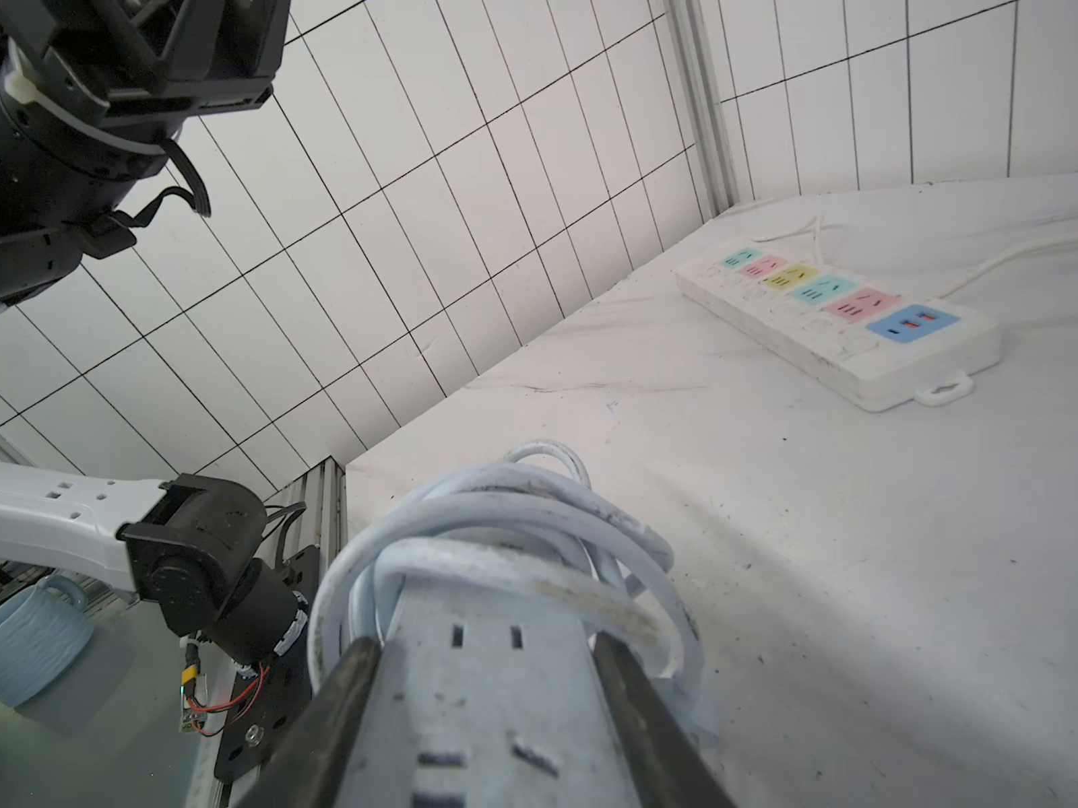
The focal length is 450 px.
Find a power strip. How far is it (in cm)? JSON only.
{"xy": [891, 349], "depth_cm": 28.6}
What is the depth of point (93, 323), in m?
0.54
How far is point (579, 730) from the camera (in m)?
0.07
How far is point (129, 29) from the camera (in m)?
0.17
